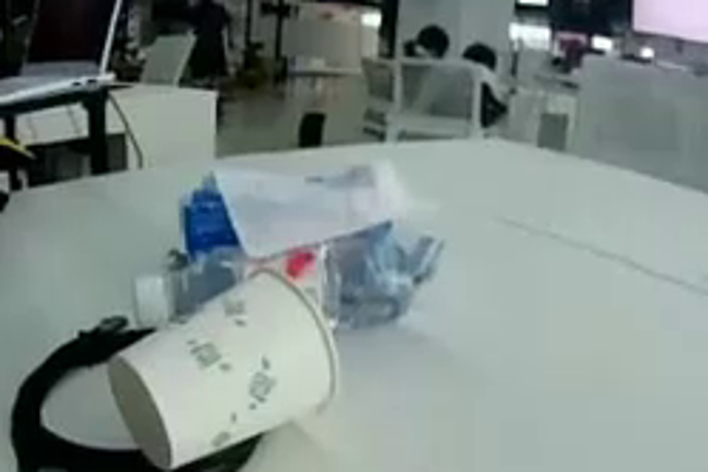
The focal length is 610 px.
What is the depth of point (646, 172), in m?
1.569
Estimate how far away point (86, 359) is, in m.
0.335
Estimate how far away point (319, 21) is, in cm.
502.0
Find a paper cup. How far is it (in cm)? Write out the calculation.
Position in the image: (248, 362)
Endpoints: (196, 314), (256, 433)
Size in the image = sqrt((256 - 196)^2 + (433 - 314)^2) = 133 px
True size: about 5.7 cm
Depth = focal length * true size / size in the image = 610 * 5.7 / 133 = 26.1 cm
